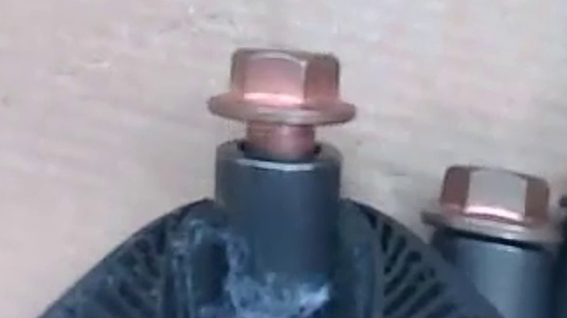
Input: Teleop here, how wide is the bolt at (490, 202) so I can set the jaws (meters)? Leave out the unit.
Output: 0.011
Input: Measure the bolt at (490, 202) for me, longest side. Report lengths in meters. Leave out the unit.
Output: 0.017
Input: Find the distance between the bolt at (490, 202) and the camera. Report lengths in meters. Leave out the unit.
Output: 0.124
